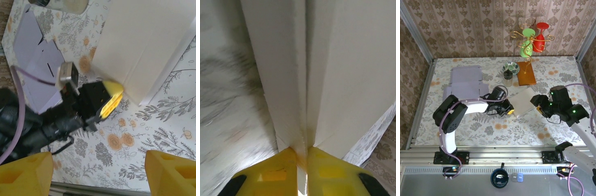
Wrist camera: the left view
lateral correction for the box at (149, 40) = right
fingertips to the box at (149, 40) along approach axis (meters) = 0.184
